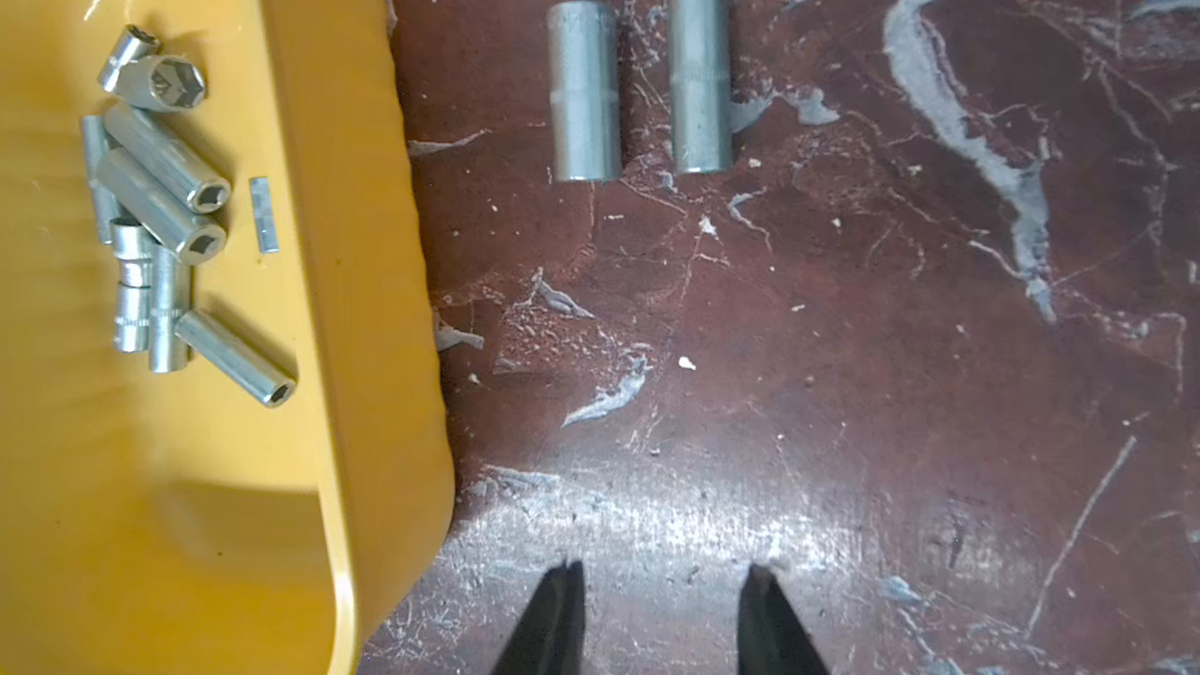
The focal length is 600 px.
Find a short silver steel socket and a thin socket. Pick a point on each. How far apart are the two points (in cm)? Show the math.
Short silver steel socket: at (158, 148), depth ≈ 21.5 cm
Thin socket: at (205, 335), depth ≈ 22.1 cm
Difference across the image ≈ 6.4 cm
Depth difference = 22.1 - 21.5 = 0.6 cm
Total distance = √(difference across the image² + depth difference²) = √(6.4² + 0.6²) = 6.4 cm
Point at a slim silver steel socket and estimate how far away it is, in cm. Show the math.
Location: (175, 226)
Opposite edges: (101, 163), (215, 255)
Span in pixels = √((215 - 101)² + (255 - 163)²) = 146 px
Real span ≈ 5.0 cm
Depth = focal length · real span / span in pixels = 600 · 5.0 / 146 = 20.5 cm
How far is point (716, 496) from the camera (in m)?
0.190
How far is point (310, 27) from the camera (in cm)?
15.6
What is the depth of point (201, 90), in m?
0.219
